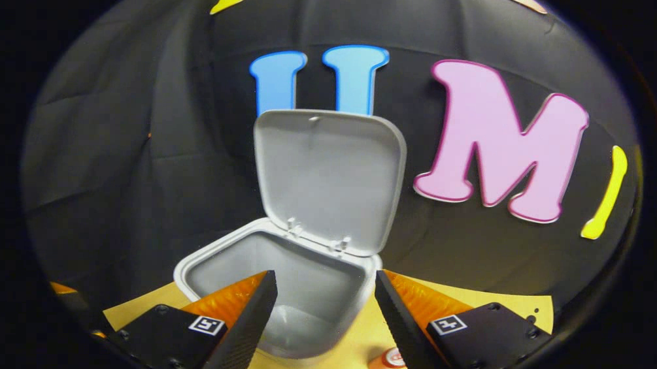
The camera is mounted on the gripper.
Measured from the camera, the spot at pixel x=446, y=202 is 15.3 inches away.
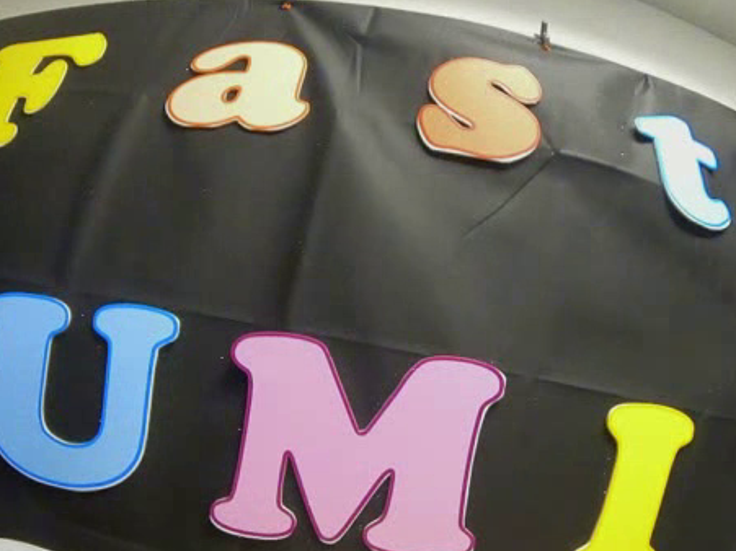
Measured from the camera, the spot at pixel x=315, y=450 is 25.3 inches away.
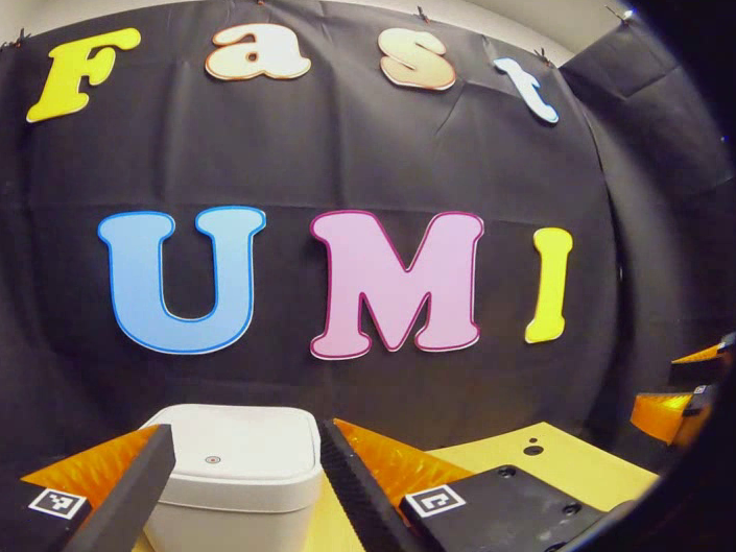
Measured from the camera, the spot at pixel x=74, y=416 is 19.3 inches away.
